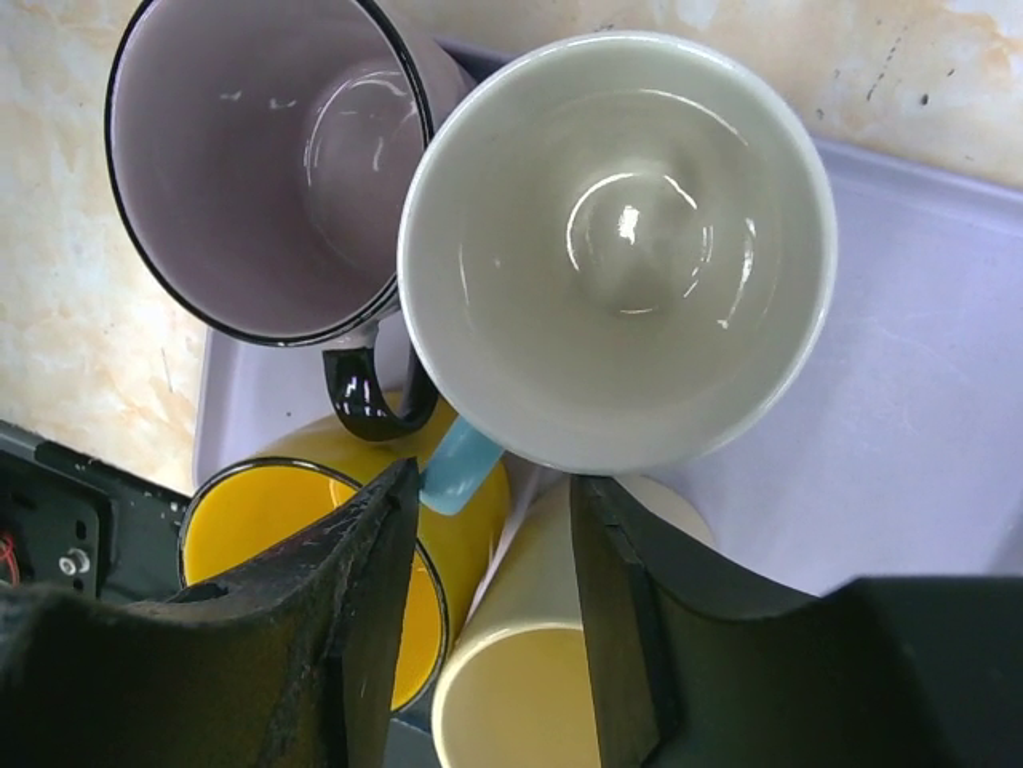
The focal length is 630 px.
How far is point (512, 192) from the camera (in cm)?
14.0
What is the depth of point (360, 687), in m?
0.087
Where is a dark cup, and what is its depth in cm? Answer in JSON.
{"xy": [272, 124], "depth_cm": 20.3}
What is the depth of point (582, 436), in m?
0.138
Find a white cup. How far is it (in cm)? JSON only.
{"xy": [619, 236], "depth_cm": 19.4}
